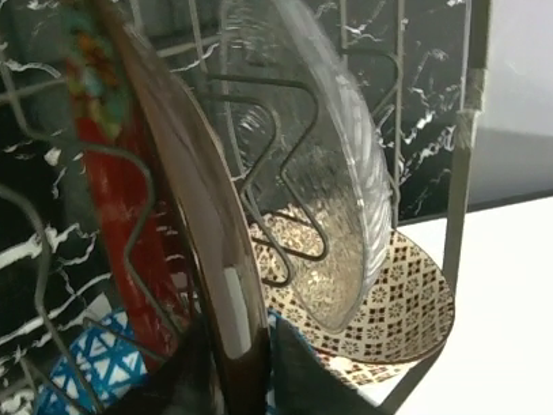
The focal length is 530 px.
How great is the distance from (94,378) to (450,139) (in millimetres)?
454

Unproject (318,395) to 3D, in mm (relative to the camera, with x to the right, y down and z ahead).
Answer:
(7, 31, 87)

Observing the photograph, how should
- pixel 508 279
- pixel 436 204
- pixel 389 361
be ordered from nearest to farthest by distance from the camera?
pixel 389 361 < pixel 508 279 < pixel 436 204

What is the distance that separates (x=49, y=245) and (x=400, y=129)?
333 millimetres

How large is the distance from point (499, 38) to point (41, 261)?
1.547 feet

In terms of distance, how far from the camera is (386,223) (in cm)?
18.0

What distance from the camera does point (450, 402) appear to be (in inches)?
19.38

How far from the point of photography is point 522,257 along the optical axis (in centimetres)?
44.3

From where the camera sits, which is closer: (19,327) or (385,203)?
(385,203)

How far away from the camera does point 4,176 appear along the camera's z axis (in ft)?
0.69

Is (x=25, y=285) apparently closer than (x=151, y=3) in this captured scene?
Yes

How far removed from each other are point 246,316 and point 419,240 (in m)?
0.32

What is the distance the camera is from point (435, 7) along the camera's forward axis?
479 mm

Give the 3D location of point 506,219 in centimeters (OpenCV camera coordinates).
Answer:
(17.9, 1.0, 42.5)

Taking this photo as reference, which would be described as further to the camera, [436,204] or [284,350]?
[436,204]

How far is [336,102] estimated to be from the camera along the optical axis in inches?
6.60

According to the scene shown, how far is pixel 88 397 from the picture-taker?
22.0 cm

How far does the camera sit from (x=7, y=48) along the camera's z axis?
0.667ft

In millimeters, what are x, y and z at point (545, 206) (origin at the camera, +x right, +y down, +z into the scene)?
(211, 0, 429)

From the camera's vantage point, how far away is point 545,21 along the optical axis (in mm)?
498

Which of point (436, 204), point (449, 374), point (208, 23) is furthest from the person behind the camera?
point (436, 204)

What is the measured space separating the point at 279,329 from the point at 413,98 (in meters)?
0.40

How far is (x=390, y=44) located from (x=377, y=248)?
0.29 metres
